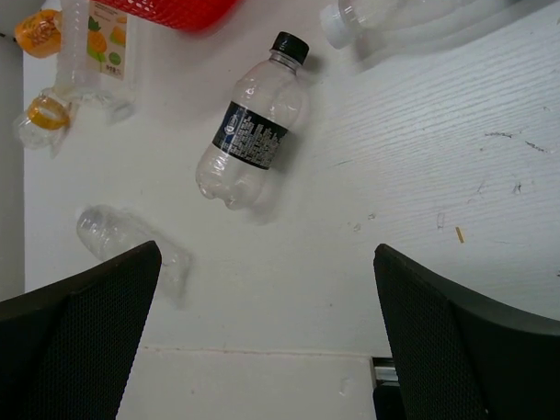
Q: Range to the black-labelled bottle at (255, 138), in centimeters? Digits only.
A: 30.0
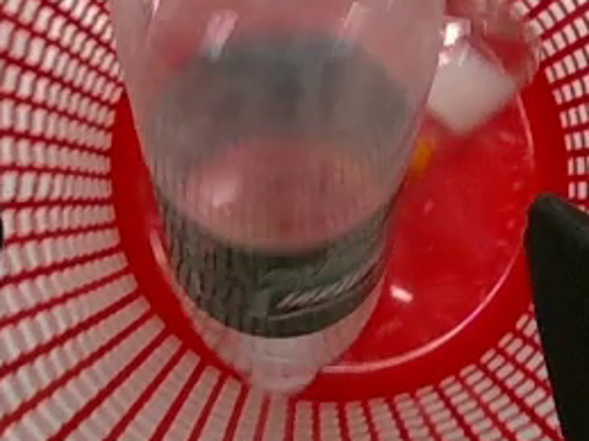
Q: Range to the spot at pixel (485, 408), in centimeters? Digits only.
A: 30.0
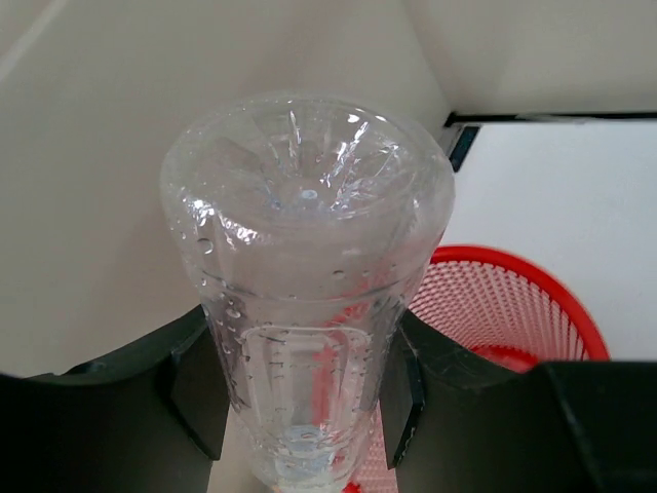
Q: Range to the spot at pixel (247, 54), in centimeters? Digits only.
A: 45.4
